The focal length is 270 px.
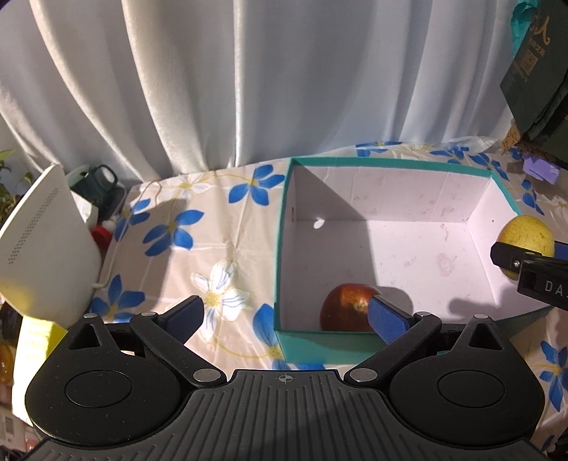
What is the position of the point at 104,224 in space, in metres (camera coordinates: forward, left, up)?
(0.397, 0.321, 0.018)

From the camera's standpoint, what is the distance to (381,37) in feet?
1.10

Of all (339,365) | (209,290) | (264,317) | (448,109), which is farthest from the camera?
(448,109)

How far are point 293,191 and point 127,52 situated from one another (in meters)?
0.35

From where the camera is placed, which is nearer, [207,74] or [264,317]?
[264,317]

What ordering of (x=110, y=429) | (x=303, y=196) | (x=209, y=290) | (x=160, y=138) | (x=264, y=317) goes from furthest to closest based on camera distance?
(x=160, y=138) > (x=303, y=196) > (x=209, y=290) > (x=264, y=317) > (x=110, y=429)

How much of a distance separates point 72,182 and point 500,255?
1.932 ft

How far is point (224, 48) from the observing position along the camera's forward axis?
1.014 feet

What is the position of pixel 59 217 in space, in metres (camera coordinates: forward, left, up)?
(0.272, 0.314, 0.023)

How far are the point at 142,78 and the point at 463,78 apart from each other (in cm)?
58.2

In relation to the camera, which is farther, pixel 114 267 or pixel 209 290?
pixel 114 267

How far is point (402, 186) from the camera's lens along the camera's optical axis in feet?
1.05

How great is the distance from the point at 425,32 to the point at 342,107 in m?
0.23

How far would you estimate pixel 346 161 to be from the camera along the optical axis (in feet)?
0.99

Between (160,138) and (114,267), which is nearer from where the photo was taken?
(114,267)

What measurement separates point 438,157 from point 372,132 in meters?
0.15

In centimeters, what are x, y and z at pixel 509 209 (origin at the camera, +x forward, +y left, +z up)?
(24.6, -28.7, 3.2)

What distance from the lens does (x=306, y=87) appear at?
392mm

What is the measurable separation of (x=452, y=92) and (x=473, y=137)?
15.8cm

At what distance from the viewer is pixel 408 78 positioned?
0.40m

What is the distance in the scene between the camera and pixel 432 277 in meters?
0.30

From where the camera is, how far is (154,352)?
0.07 meters

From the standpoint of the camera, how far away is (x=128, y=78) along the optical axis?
12.72 inches
